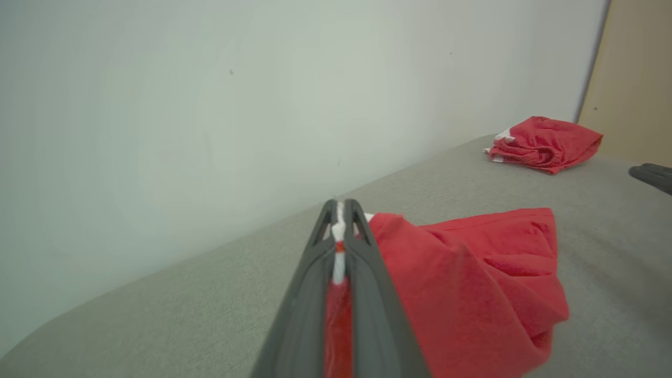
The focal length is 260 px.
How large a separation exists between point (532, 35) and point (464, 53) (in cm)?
33.5

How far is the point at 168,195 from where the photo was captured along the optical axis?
18.65 inches

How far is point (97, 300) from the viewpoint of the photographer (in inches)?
13.69

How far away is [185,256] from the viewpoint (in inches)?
20.59

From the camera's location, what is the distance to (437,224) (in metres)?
0.352

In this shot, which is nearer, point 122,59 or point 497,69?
point 122,59

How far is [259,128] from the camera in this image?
1.679 ft

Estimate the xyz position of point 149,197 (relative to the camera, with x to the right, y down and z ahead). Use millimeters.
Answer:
(-335, 30, 461)

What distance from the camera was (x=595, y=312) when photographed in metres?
0.228

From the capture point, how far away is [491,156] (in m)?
0.498

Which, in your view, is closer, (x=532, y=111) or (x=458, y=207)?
(x=458, y=207)

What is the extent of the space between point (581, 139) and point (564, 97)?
832 mm

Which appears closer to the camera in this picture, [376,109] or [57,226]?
[57,226]

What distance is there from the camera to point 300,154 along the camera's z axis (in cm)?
57.2

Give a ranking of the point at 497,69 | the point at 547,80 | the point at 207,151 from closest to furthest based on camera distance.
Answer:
the point at 207,151 → the point at 497,69 → the point at 547,80

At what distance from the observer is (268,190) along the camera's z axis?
1.851 feet

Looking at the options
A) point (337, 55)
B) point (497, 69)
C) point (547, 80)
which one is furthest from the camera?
point (547, 80)

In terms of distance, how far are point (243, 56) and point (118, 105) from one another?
219 millimetres

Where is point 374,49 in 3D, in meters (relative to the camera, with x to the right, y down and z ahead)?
(0.091, -0.298, 0.572)

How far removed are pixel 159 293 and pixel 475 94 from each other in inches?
35.24

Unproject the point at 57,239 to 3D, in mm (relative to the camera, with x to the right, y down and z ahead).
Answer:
(-470, 100, 412)

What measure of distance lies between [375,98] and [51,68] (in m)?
0.577

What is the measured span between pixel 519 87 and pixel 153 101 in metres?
1.058
